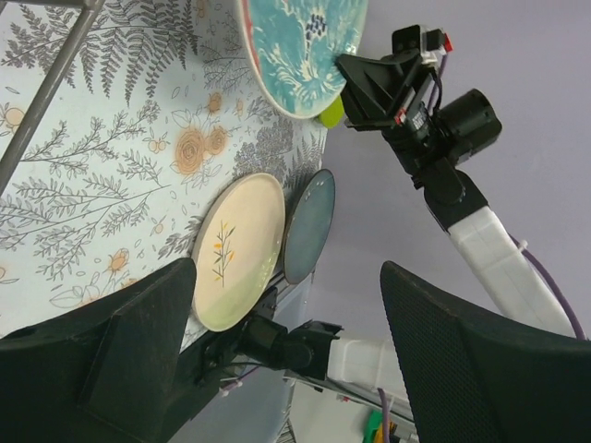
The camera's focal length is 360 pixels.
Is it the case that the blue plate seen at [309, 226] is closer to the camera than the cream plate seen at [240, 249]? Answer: No
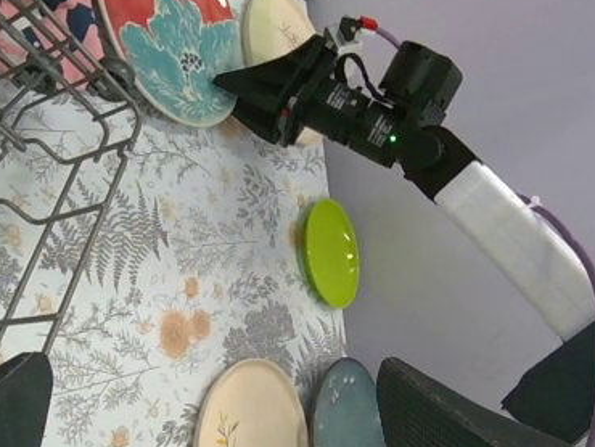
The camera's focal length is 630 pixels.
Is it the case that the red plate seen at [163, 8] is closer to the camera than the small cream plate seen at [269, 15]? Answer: Yes
